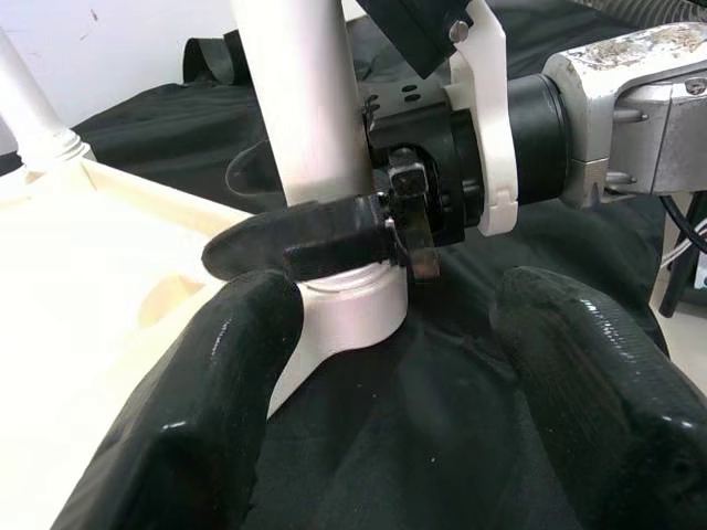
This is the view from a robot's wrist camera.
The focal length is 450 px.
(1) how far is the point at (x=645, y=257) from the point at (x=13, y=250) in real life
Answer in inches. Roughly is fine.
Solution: Approx. 14 in.
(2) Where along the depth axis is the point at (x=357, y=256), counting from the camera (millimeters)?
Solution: Approx. 151 mm.
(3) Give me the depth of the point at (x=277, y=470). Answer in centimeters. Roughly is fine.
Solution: Approx. 16 cm.
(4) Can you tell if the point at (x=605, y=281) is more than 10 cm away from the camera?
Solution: Yes.
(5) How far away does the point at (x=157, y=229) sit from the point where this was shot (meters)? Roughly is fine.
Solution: Approx. 0.26 m.
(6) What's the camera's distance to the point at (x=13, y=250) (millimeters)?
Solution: Approx. 279 mm.
